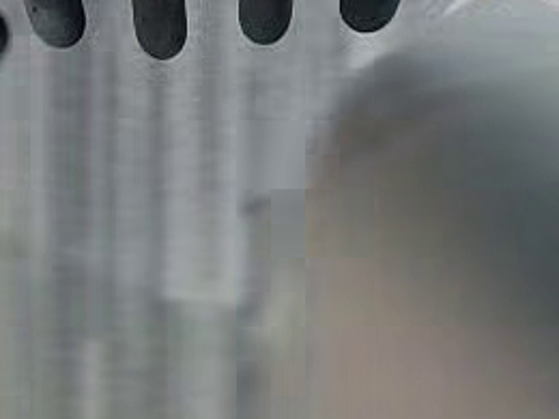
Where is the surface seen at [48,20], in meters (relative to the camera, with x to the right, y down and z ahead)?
(-0.056, -0.046, 0.157)

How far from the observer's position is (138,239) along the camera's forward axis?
65.3cm

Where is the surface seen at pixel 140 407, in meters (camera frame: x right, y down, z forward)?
(-0.137, 0.196, 0.663)

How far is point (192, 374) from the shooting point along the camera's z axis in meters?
0.655

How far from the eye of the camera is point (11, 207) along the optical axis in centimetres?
66.6

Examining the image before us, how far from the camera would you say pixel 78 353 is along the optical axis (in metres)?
0.667

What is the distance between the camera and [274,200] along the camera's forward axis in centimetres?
63.5

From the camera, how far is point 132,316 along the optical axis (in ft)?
2.160

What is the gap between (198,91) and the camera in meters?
0.636

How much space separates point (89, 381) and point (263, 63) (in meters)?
0.358

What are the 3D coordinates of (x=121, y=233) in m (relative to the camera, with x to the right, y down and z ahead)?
(-0.155, 0.024, 0.655)

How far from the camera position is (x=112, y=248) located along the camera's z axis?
0.657 m

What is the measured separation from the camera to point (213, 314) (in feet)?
2.129
